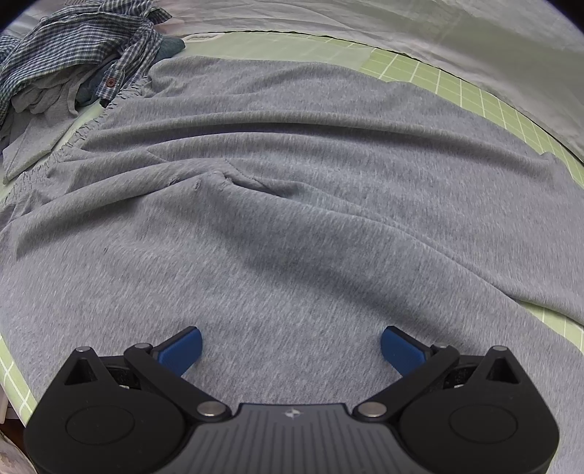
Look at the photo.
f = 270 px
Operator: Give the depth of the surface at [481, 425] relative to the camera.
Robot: 4.5 centimetres
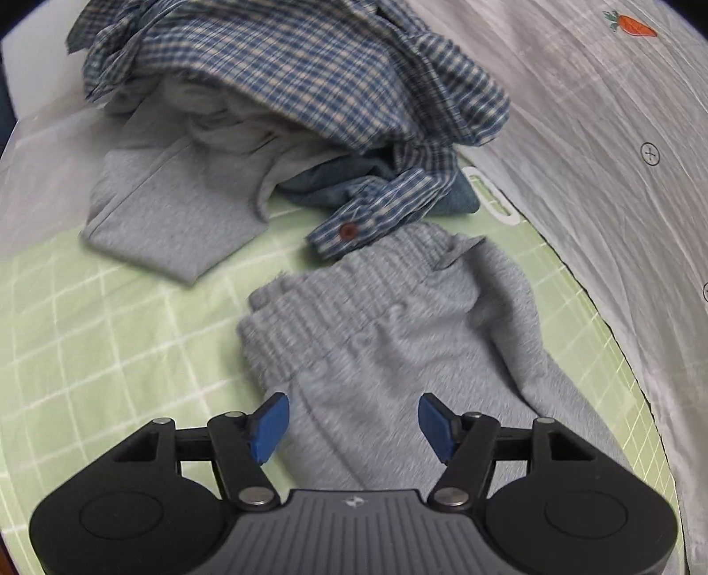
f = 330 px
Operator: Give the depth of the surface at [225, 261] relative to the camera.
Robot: 22.6 centimetres
